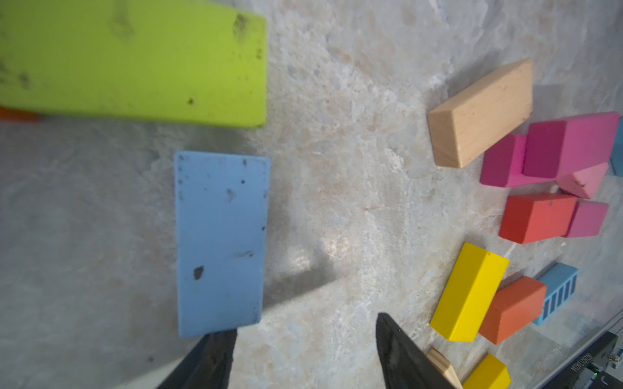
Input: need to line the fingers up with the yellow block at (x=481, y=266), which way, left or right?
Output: right
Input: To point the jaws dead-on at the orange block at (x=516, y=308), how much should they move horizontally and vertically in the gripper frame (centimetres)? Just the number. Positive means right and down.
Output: (+16.2, +5.9)
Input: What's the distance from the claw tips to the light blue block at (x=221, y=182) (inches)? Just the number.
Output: 2.6
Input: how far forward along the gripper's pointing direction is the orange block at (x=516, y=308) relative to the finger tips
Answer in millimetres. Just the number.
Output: 51
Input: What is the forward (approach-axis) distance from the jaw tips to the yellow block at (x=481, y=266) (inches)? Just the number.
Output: 1.6
